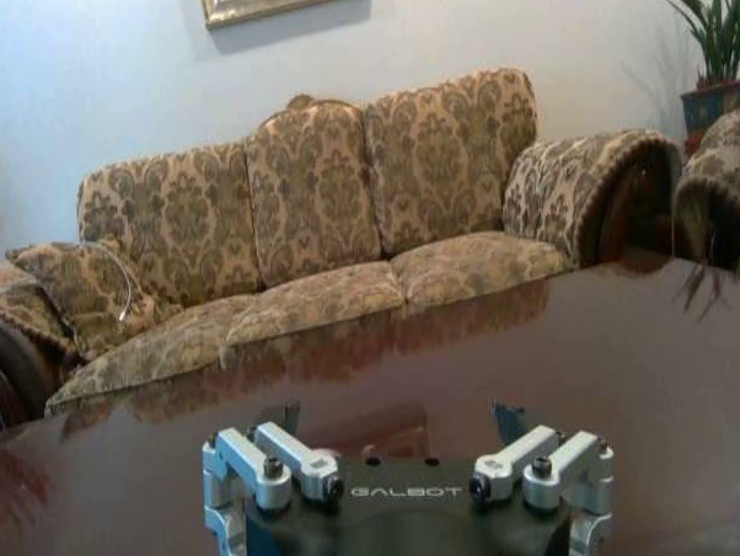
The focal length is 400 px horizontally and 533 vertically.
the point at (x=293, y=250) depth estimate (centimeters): 165.8
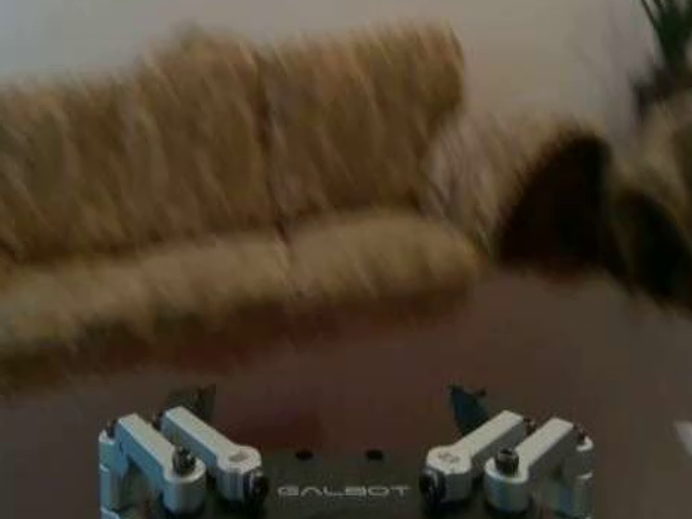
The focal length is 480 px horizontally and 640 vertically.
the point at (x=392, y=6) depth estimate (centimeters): 199.3
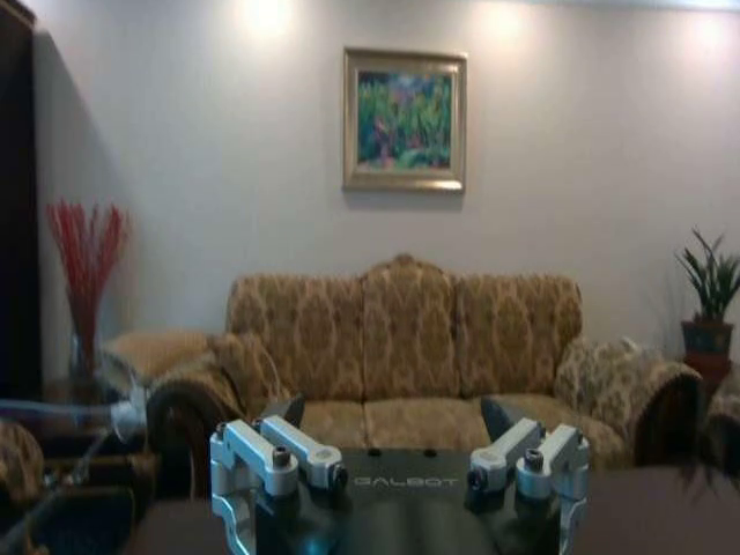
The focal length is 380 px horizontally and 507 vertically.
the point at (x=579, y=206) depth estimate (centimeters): 243.1
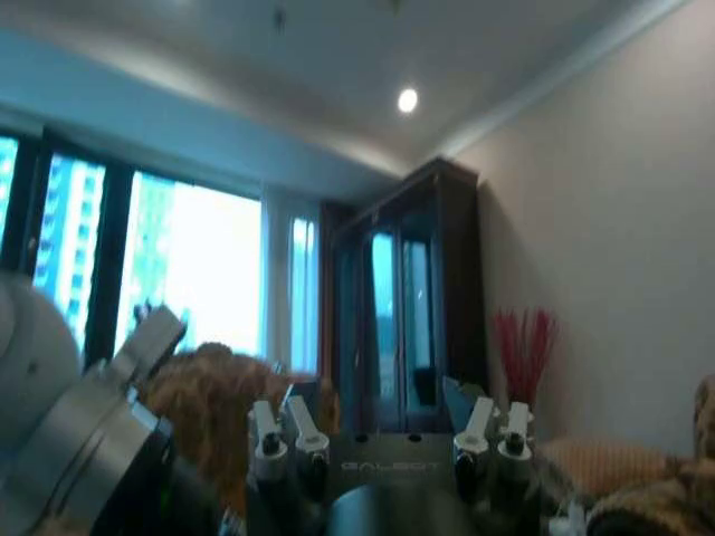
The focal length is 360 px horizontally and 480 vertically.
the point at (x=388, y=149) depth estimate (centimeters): 315.9
